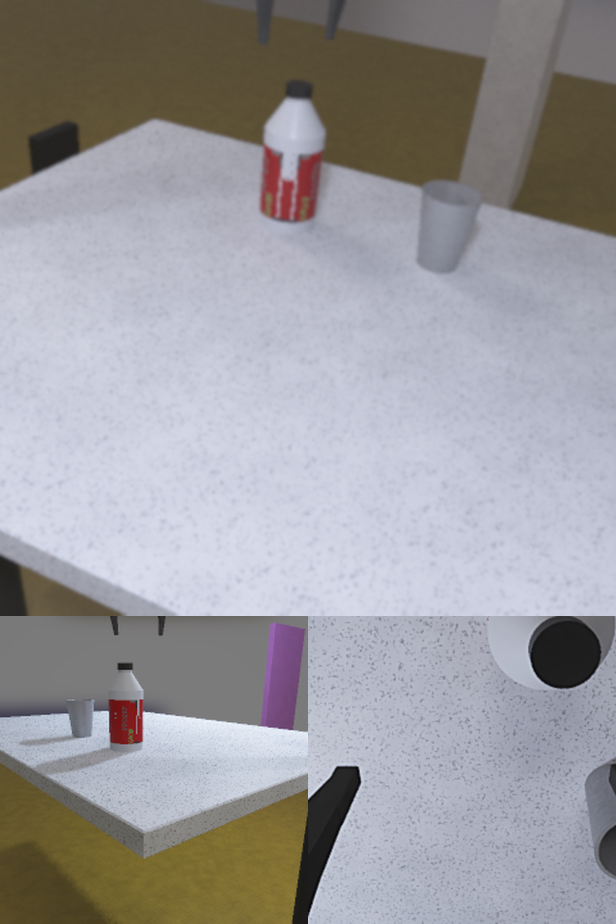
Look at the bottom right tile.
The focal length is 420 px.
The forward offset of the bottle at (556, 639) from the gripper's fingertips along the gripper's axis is 5.5 cm.
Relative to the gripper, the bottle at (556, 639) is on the right.
